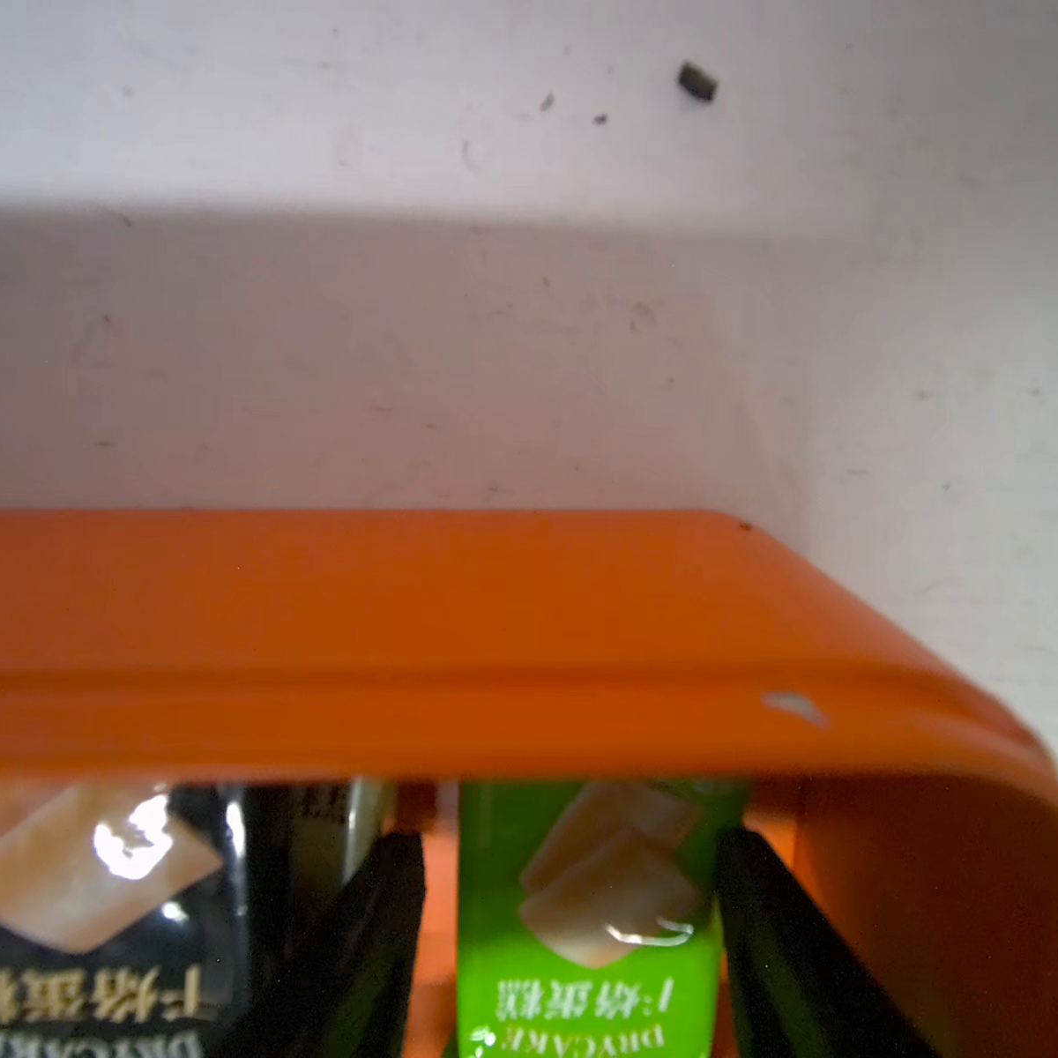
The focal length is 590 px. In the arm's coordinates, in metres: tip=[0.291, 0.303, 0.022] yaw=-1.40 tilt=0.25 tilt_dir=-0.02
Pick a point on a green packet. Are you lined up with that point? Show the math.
Green packet: at (589, 923)
Spot straight below the gripper: (565, 862)
Offset right in the image ~ 0.003 m
Offset up in the image ~ 0.005 m, after correcting for the viewing angle (in raw pixels, the point is below the landing spot)
Image right, in the arm's axes = (cos(yaw), sin(yaw)) = (cos(-1.40), sin(-1.40)) = (0.170, -0.985)
Image up, in the arm's axes = (-sin(yaw), cos(yaw)) = (0.985, 0.170)
Move = offset right * image right + offset up * image up = 0.003 * (0.170, -0.985) + 0.005 * (0.985, 0.170) = (0.005, -0.002) m
New position = tip + move = (0.291, 0.303) + (0.005, -0.002) = (0.296, 0.301) m
Length of the move = sqrt(0.005**2 + (-0.002)**2) = 0.005 m
Lined up (within 0.02 m)? 0.005 < 0.02, so yes
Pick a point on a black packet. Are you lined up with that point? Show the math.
Black packet: at (118, 964)
Spot straight below the gripper: (565, 862)
Offset right in the image ~ -0.053 m
Offset up in the image ~ 0.008 m, after correcting for the viewing angle (in raw pixels, the point is below the landing spot)
Image right, in the arm's axes = (cos(yaw), sin(yaw)) = (cos(-1.40), sin(-1.40)) = (0.170, -0.985)
Image up, in the arm's axes = (-sin(yaw), cos(yaw)) = (0.985, 0.170)
Move = offset right * image right + offset up * image up = -0.053 * (0.170, -0.985) + 0.008 * (0.985, 0.170) = (-0.001, 0.054) m
New position = tip + move = (0.291, 0.303) + (-0.001, 0.054) = (0.290, 0.357) m
Length of the move = sqrt((-0.001)**2 + 0.054**2) = 0.054 m
Lined up (within 0.02 m)? 0.054 >= 0.02, so no
